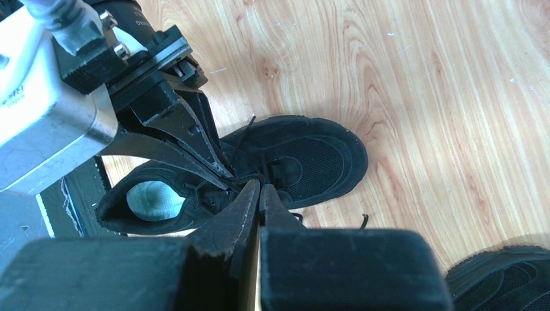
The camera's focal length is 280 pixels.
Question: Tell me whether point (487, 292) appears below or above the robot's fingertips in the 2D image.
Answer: Below.

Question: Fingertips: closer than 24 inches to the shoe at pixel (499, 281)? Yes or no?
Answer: Yes.

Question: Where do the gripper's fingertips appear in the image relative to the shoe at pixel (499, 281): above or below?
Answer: Above.

